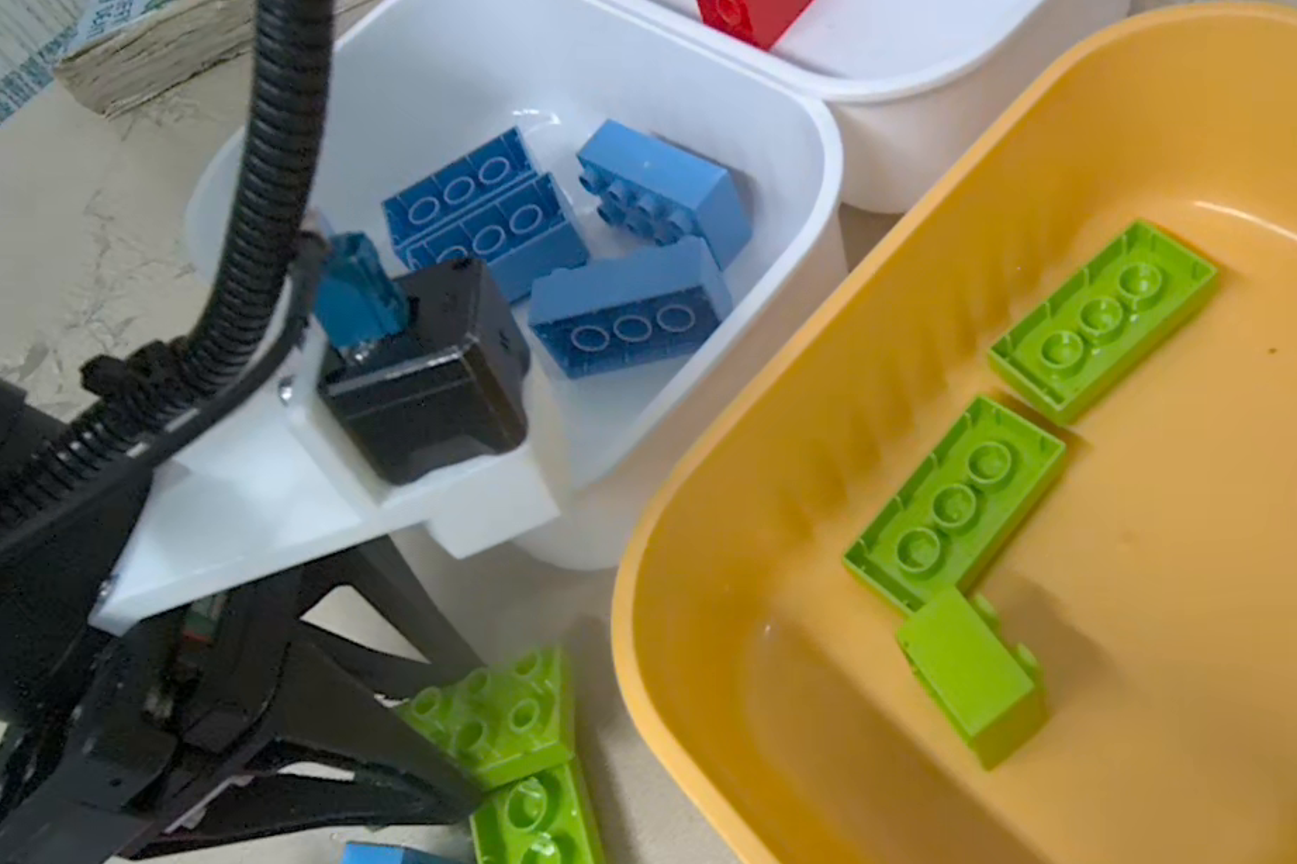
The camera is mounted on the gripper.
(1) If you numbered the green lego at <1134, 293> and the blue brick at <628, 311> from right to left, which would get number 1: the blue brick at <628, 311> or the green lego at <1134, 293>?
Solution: The green lego
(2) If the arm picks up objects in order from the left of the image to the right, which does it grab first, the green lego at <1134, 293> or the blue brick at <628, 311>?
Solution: The blue brick
